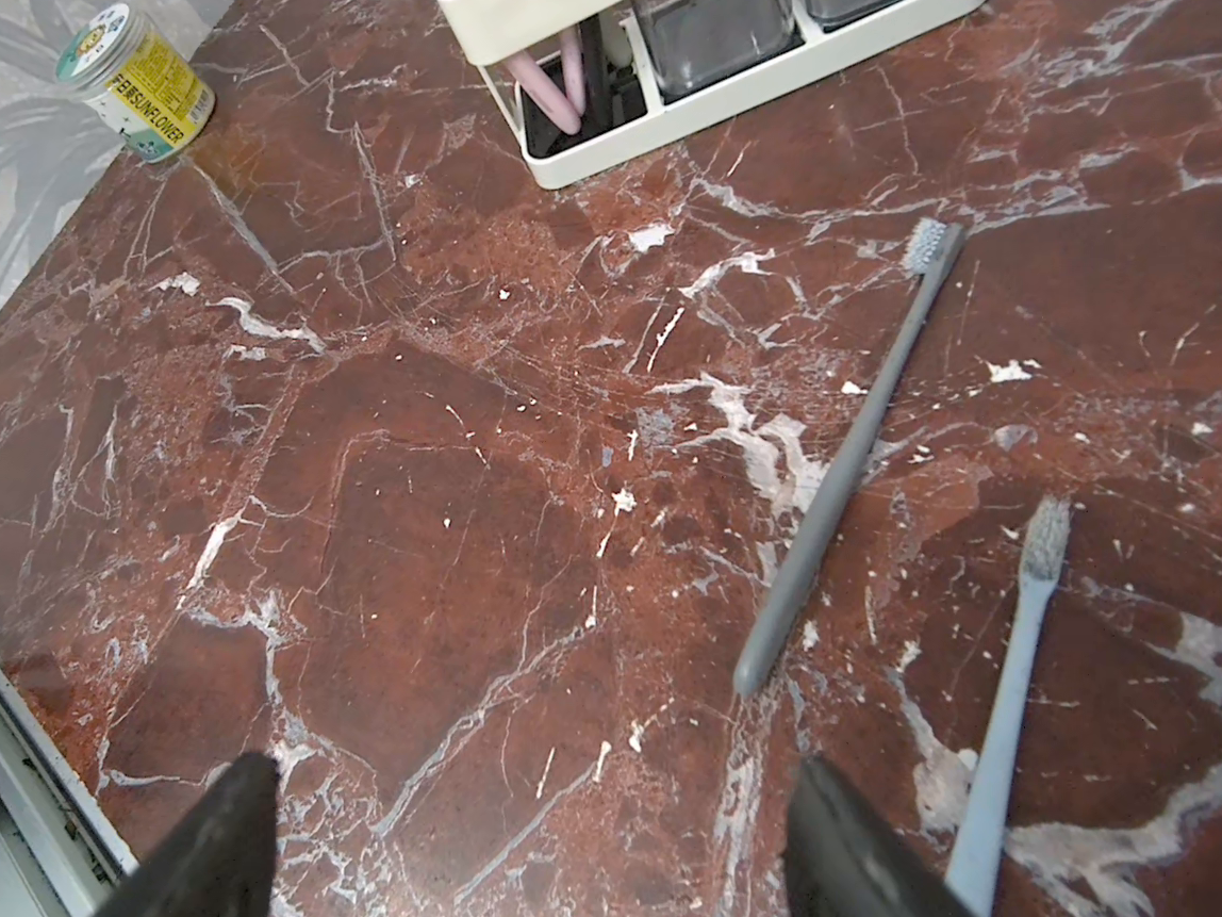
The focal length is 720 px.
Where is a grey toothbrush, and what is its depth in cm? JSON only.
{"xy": [935, 243], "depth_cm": 27.7}
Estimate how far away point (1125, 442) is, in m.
0.23
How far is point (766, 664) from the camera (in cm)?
23.1
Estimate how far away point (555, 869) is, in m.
0.24
